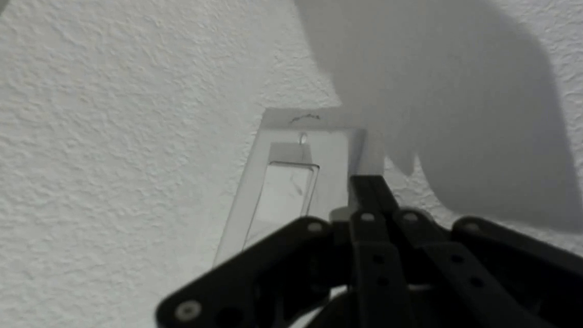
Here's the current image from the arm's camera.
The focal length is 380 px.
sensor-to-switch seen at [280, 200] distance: 20.3 centimeters
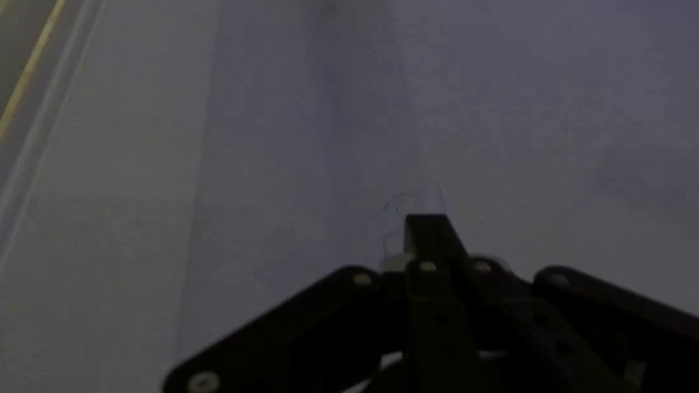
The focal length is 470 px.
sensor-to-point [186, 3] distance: 35.8 centimeters
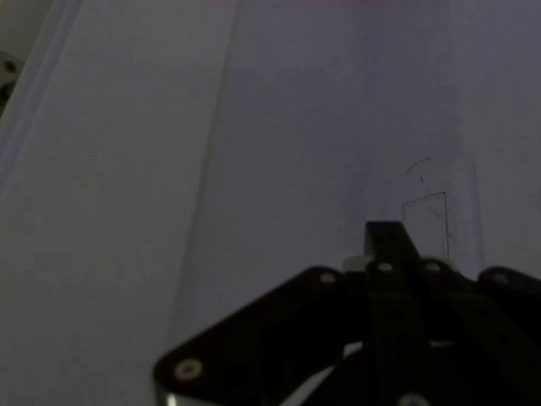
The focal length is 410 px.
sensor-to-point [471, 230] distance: 23.2 centimeters
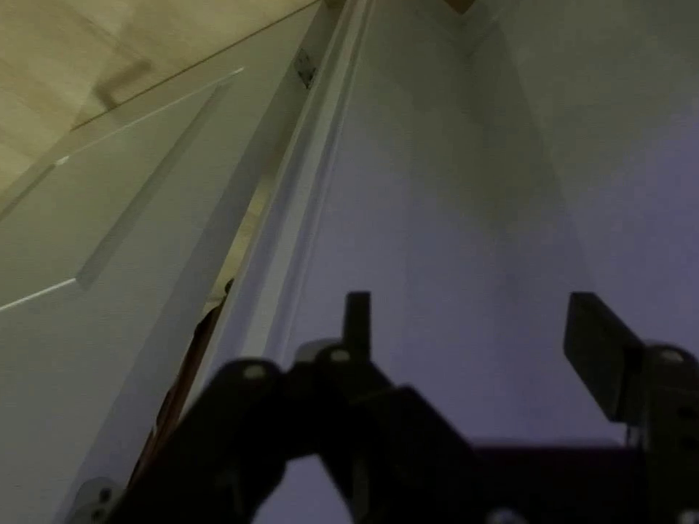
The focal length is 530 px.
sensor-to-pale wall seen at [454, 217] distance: 53.1 centimeters
